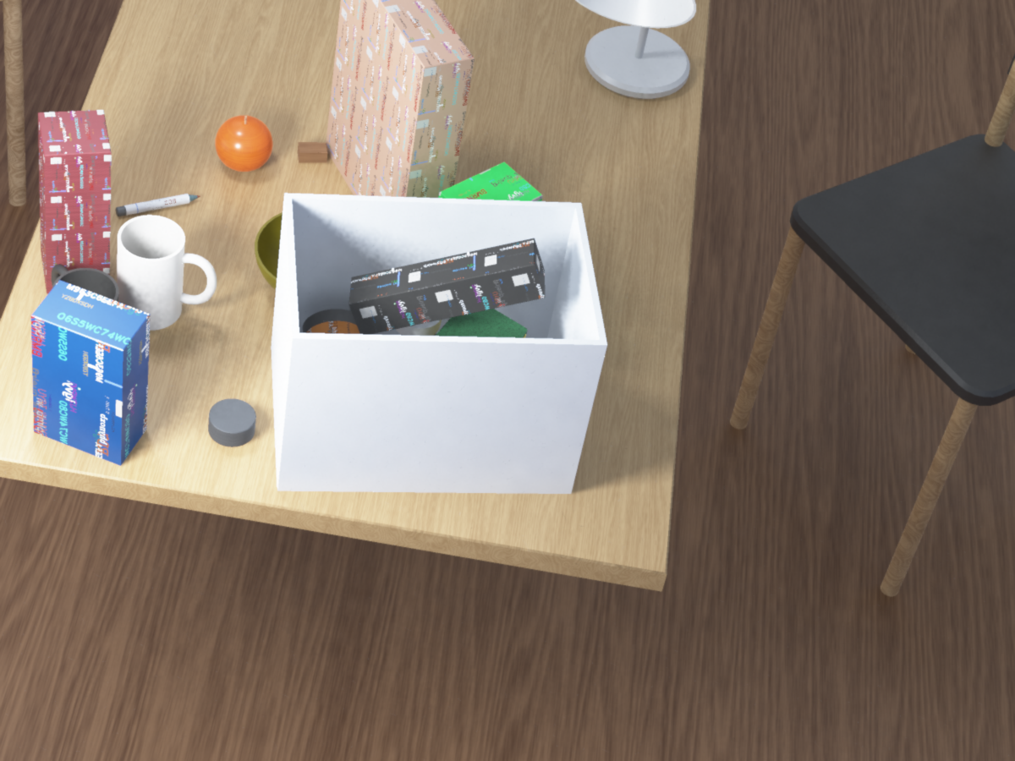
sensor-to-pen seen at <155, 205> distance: 2.5m
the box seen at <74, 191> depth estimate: 2.3m
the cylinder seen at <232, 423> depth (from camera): 2.3m
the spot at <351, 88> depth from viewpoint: 2.5m
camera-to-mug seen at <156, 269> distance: 2.3m
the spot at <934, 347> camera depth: 3.1m
